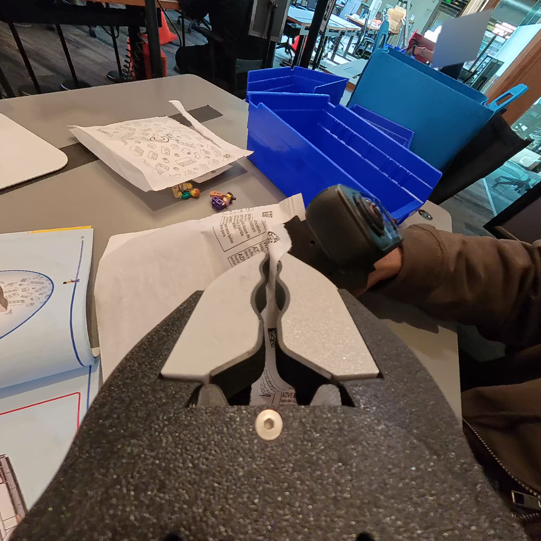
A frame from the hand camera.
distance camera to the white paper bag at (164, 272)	163 millimetres
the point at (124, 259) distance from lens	176 millimetres
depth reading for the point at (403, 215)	360 millimetres
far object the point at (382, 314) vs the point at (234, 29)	the point at (234, 29)
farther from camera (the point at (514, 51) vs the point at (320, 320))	the point at (514, 51)
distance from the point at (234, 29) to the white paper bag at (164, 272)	1962 millimetres
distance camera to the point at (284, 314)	83 millimetres
